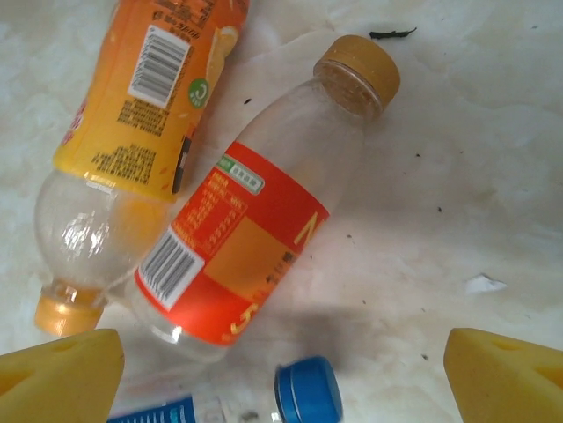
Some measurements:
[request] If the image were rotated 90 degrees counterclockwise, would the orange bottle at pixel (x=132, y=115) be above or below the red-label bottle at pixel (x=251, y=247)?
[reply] Below.
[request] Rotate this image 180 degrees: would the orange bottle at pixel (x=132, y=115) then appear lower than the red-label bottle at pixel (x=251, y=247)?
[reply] Yes.
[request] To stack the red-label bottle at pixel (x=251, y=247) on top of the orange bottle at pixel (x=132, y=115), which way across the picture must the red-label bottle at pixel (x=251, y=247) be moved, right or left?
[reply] Left.
